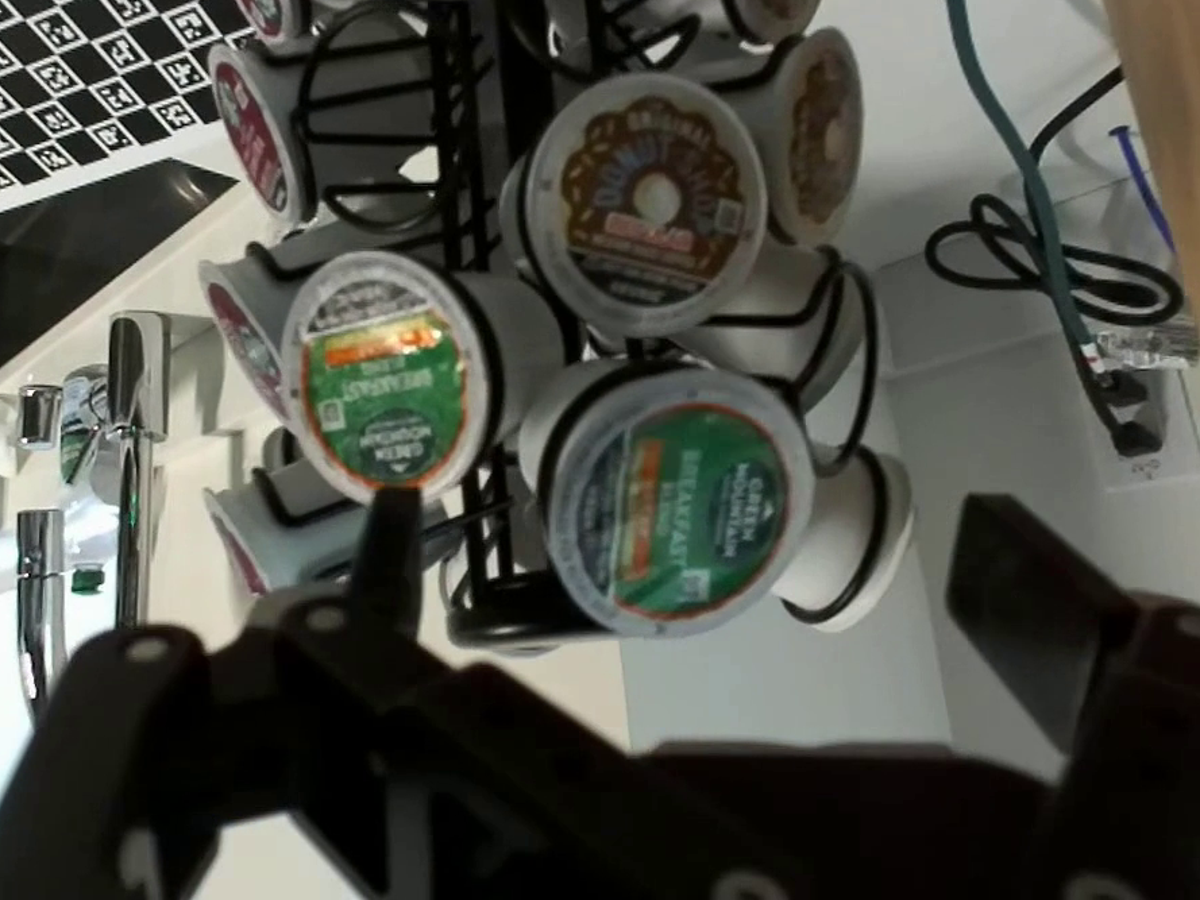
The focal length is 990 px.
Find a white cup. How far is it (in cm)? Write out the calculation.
Position in the image: (423, 351)
Edges: (306, 451), (497, 275)
Size in the image = √((497 - 306)² + (451 - 275)²) = 260 px
Actual size ≈ 5.3 cm
Distance = focal length × actual size / size in the image = 990 × 5.3 / 260 = 20.2 cm
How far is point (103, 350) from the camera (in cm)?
94.2
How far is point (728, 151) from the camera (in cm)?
19.4
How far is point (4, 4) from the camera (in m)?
0.438
